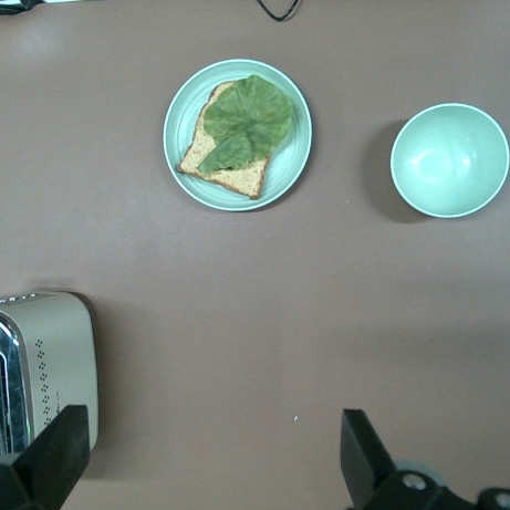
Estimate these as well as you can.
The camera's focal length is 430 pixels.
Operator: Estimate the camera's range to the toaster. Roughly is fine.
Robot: Roughly 0.46 metres
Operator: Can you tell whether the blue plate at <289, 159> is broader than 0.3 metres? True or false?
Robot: False
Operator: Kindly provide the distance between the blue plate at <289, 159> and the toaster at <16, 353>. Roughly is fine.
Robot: Roughly 0.40 metres
